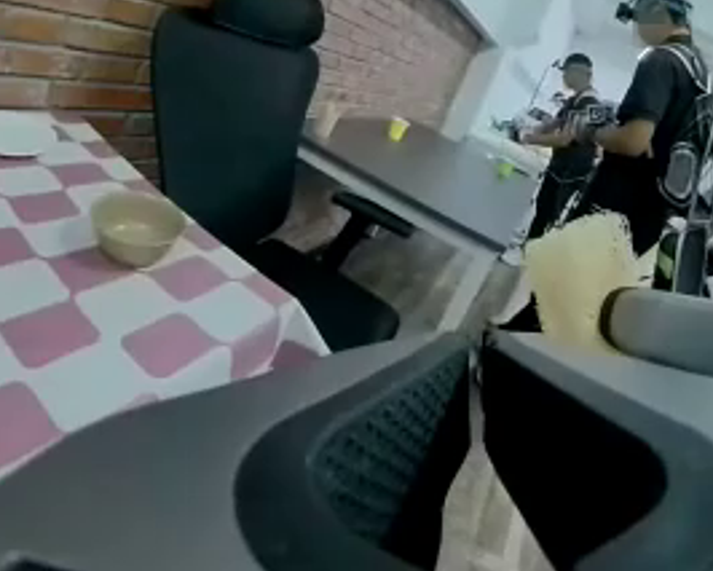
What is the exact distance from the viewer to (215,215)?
98.4 centimetres

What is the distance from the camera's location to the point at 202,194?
0.92 meters

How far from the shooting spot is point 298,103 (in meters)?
1.08

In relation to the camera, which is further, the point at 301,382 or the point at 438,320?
the point at 438,320

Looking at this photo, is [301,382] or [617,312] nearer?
[301,382]

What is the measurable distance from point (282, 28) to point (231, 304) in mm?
712

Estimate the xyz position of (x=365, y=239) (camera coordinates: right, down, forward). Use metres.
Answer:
(0.054, -0.284, 2.648)

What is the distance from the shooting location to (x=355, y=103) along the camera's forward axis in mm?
1648

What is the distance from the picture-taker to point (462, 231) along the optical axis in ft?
3.63

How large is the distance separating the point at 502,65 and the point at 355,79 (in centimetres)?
163.9

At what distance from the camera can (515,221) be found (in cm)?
129.8

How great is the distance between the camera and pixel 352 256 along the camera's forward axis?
2.43 metres

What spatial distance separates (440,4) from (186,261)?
1856 mm

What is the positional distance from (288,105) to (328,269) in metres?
0.50

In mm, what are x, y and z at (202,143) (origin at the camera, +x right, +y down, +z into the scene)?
(-344, -285, 860)

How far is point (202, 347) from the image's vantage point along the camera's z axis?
47.1cm
